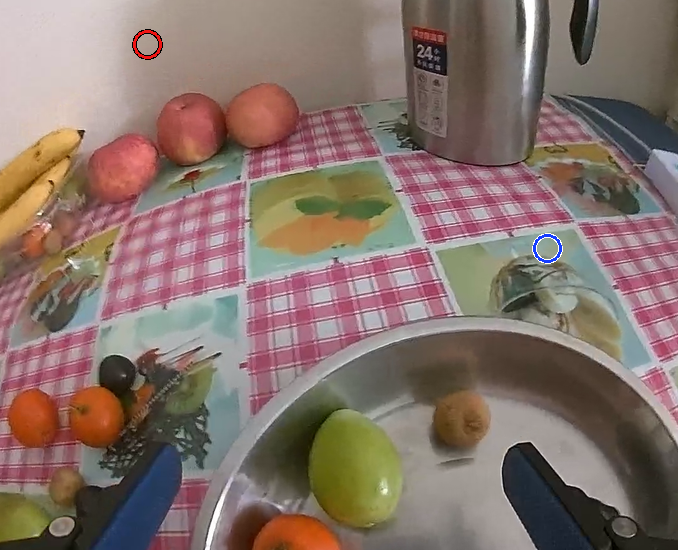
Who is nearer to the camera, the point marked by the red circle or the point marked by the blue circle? point marked by the blue circle
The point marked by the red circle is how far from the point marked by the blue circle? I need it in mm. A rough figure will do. 429
